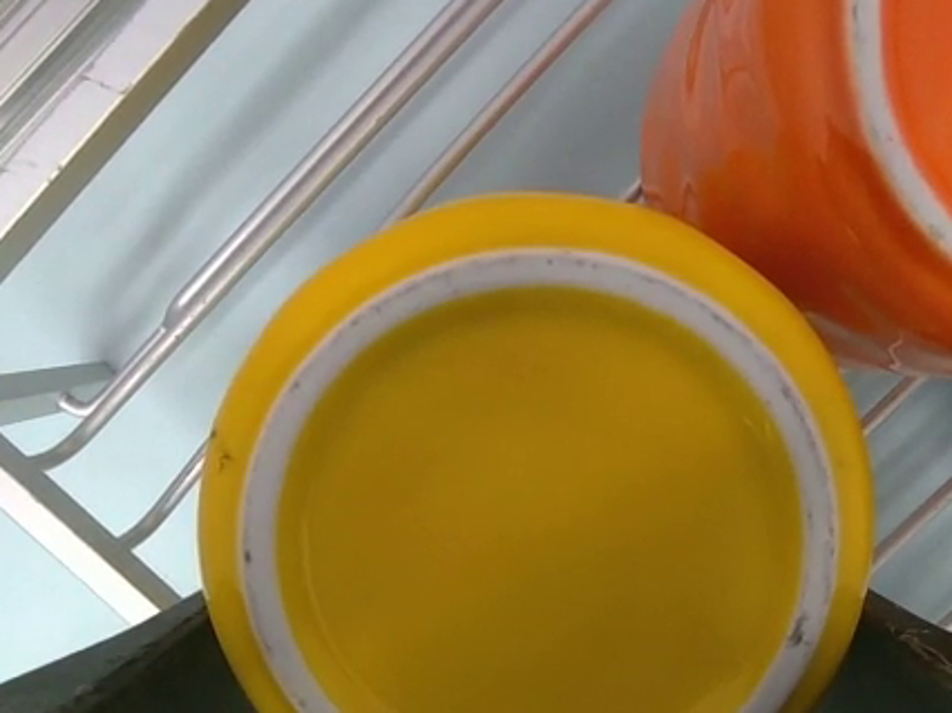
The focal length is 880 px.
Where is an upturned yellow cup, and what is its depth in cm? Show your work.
Pixel: (532, 539)
Edge pixels: (200, 523), (872, 523)
Size in the image = 872 − 200 = 672 px
Real size ≈ 7.9 cm
Distance from the camera = focal length × real size ÷ size in the image = 880 × 7.9 ÷ 672 = 10.3 cm
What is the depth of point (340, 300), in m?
0.096
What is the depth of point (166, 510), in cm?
20.2
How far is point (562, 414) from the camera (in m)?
0.101
